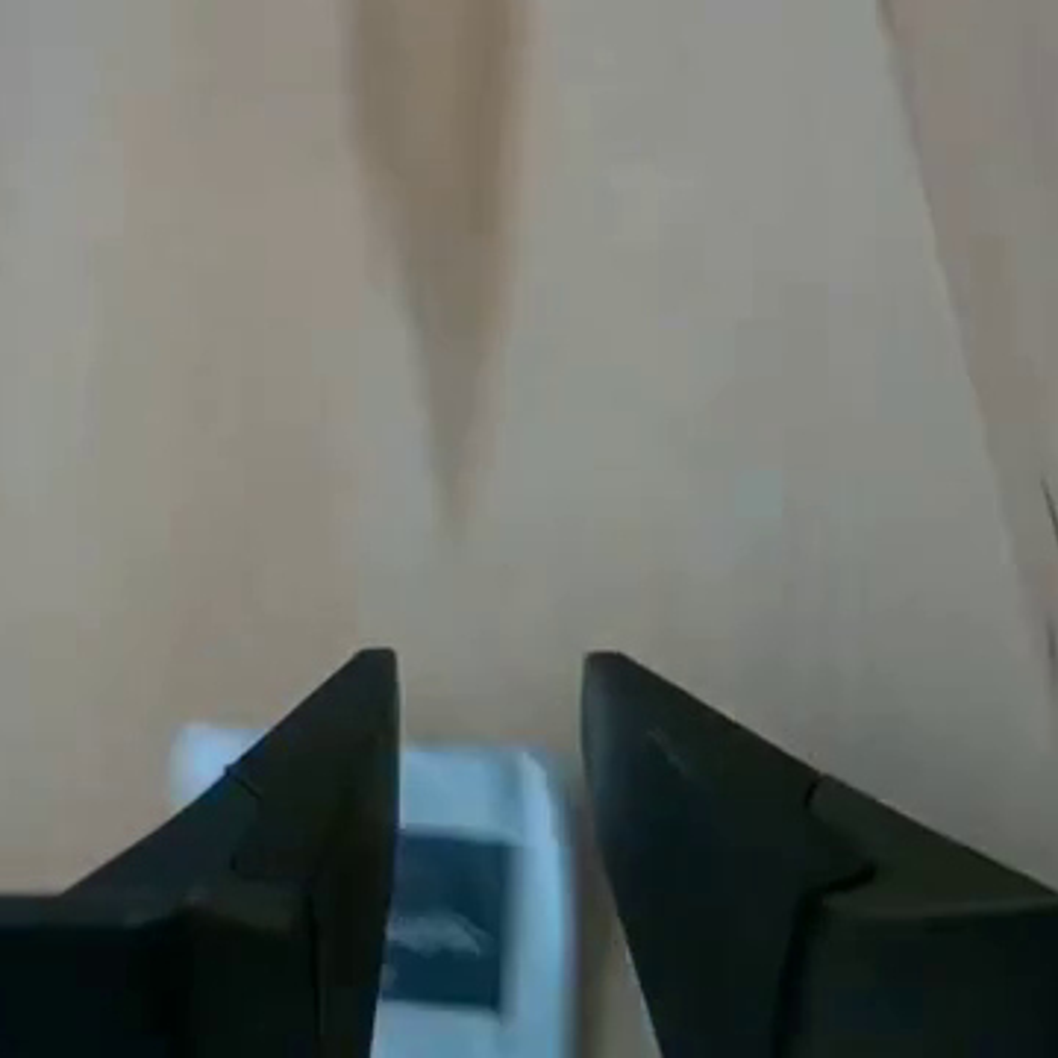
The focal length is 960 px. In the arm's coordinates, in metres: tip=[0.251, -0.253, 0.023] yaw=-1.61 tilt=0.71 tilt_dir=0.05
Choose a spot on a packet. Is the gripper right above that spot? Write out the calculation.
Packet: at (451, 880)
Where the gripper would land: (499, 736)
Gap right in the picture ≈ -0.006 m
Gap up in the picture ≈ -0.018 m
Picture right, in the arm's axes = (cos(yaw), sin(yaw)) = (cos(-1.61), sin(-1.61)) = (-0.039, -0.999)
Picture up, in the arm's axes = (-sin(yaw), cos(yaw)) = (0.999, -0.039)
Move = gap right × picture right + gap up × picture up = -0.006 × (-0.039, -0.999) + (-0.018) × (0.999, -0.039) = (-0.018, 0.007) m
New position = tip + move = (0.251, -0.253) + (-0.018, 0.007) = (0.233, -0.246) m
Length of the move = √((-0.018)² + 0.007²) = 0.019 m
Lined up (within 0.02 m)? 0.019 < 0.02, so yes
